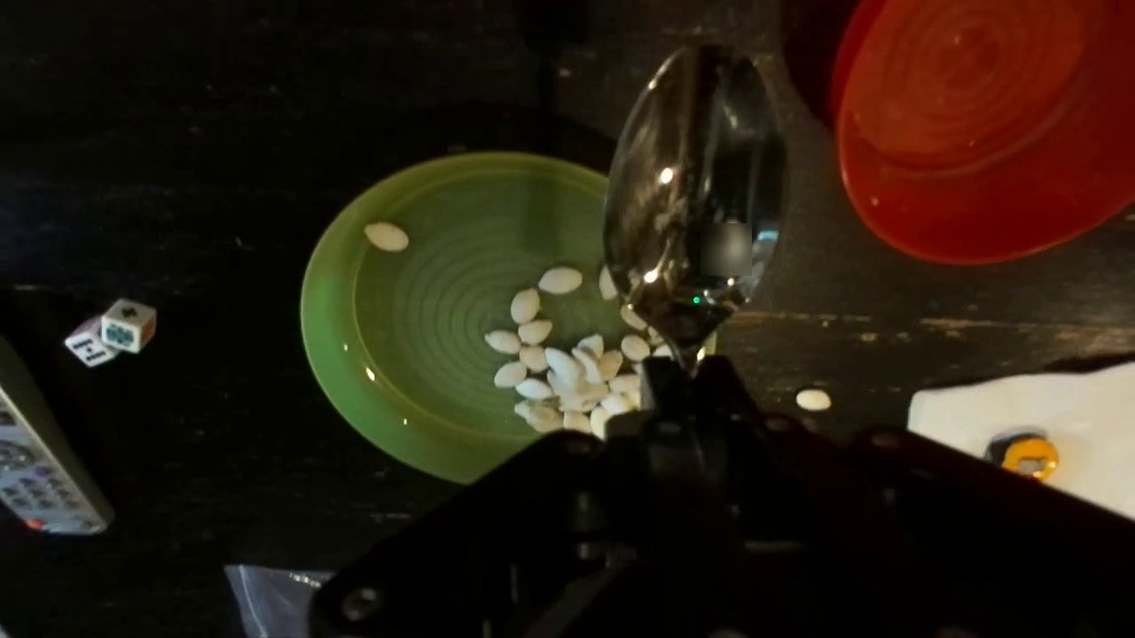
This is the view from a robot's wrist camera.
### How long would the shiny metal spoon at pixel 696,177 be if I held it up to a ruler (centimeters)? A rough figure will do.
7 centimeters

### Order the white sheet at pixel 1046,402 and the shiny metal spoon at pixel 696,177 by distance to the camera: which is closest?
the shiny metal spoon

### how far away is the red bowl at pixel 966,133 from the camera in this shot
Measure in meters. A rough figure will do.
0.25 meters

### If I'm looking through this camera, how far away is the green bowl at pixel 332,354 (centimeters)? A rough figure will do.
30 centimeters

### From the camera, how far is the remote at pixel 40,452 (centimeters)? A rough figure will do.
34 centimeters

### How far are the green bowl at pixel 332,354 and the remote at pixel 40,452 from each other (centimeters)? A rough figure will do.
18 centimeters

